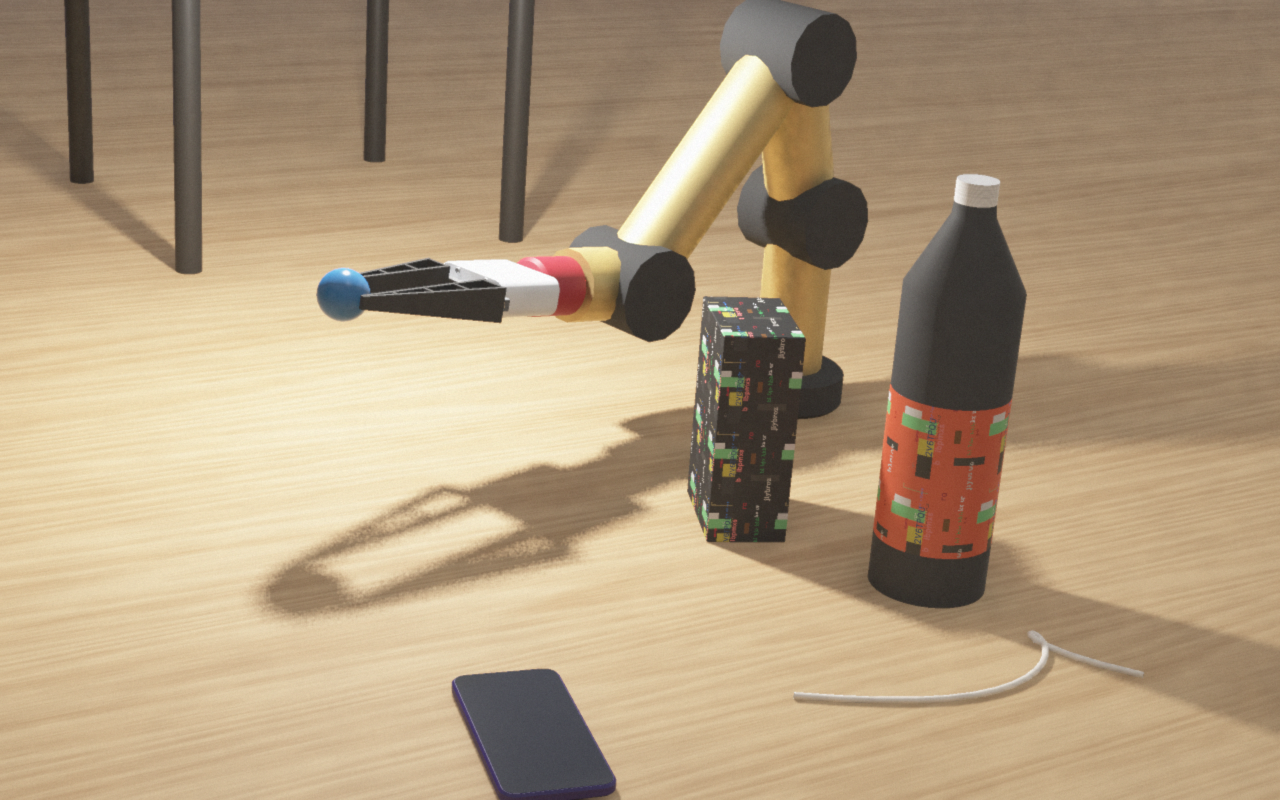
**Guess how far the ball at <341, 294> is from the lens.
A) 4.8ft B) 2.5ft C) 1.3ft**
A)

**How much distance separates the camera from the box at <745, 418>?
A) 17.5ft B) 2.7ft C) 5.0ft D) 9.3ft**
C)

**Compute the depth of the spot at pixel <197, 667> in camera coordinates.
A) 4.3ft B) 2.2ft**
A)

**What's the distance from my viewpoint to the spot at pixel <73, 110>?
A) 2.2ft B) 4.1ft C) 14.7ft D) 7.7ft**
D)

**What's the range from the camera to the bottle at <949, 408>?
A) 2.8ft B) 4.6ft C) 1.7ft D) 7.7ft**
B)

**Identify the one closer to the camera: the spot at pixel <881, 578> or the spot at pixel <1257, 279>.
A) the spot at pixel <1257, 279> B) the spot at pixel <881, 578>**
B)

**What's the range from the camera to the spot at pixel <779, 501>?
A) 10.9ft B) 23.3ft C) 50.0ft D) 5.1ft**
D)

